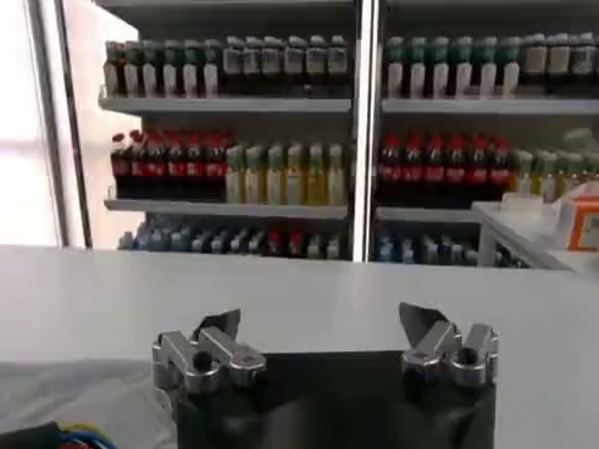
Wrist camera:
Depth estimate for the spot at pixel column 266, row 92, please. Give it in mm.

approx. 1427 mm

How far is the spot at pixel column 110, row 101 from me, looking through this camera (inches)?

approx. 56.2 in

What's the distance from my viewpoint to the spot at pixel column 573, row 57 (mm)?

approx. 1234 mm

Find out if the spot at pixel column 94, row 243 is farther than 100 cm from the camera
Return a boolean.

true

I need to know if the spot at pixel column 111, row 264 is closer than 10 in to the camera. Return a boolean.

false

